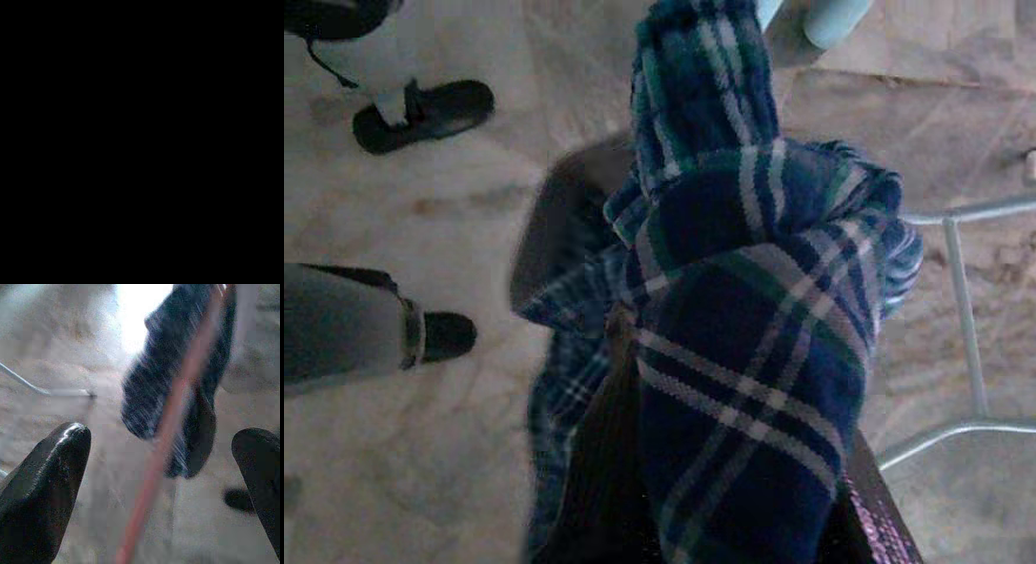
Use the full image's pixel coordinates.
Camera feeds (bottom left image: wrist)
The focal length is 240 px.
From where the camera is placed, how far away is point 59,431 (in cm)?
8.5

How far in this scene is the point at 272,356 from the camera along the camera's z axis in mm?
1010

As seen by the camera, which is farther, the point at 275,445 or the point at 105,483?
the point at 105,483

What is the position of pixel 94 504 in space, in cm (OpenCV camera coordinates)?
(-15.0, 26.6, 77.9)

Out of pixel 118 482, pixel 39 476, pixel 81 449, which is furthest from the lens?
pixel 118 482

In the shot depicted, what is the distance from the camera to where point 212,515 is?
71.0 centimetres

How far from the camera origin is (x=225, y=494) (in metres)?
0.738

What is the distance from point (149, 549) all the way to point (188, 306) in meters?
0.676

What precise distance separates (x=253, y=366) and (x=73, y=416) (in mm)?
787

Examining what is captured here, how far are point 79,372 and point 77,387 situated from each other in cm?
9.5

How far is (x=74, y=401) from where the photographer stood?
101.9cm

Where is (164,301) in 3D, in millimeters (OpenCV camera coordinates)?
(21, -103, 196)

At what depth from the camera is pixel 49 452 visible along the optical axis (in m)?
0.070

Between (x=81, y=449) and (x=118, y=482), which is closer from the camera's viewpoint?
(x=81, y=449)

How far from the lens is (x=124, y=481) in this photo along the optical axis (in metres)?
0.805

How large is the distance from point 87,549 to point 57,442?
2.438 feet

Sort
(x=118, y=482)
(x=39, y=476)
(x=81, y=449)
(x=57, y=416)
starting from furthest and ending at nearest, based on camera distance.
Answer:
(x=57, y=416)
(x=118, y=482)
(x=81, y=449)
(x=39, y=476)

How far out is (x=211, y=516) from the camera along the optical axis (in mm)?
710

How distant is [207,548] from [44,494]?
72.4 cm

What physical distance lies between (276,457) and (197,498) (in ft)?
2.369

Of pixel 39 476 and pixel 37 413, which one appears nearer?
pixel 39 476

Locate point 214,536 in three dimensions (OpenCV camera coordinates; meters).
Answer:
(0.217, 0.327, 0.679)

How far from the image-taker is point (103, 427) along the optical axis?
929mm
